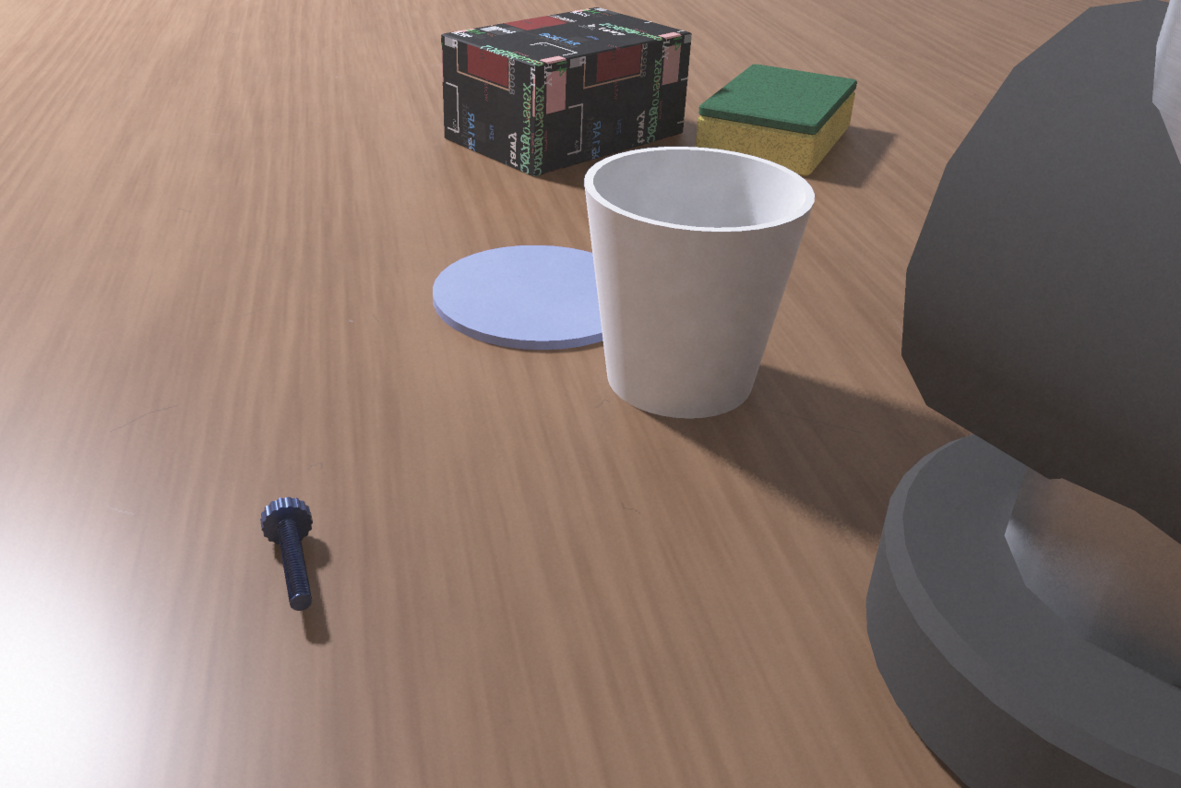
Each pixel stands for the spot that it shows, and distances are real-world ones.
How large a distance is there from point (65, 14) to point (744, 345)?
72.3 centimetres

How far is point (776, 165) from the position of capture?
376 millimetres

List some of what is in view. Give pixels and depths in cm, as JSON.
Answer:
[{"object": "bolt", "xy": [289, 534], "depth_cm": 29.7}, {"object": "cup", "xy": [690, 279], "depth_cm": 33.6}]

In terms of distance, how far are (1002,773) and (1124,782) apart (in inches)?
1.06

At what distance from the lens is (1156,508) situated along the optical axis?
0.689 feet

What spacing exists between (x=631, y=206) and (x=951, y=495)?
16.4 centimetres

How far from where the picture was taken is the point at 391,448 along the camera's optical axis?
0.352 m

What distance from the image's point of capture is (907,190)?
576mm

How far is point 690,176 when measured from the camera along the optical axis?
1.282 feet

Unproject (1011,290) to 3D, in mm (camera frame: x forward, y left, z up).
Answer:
(217, -87, 21)

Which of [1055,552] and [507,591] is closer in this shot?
[1055,552]

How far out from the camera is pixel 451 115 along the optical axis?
604mm

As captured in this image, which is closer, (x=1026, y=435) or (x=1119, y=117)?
(x=1119, y=117)

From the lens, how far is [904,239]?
519 mm

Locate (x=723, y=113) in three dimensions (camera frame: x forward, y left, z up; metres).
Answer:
(0.587, -0.075, 0.157)

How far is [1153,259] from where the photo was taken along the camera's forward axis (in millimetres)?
194

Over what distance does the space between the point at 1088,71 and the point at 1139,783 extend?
5.71 inches

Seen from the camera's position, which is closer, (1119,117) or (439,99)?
(1119,117)
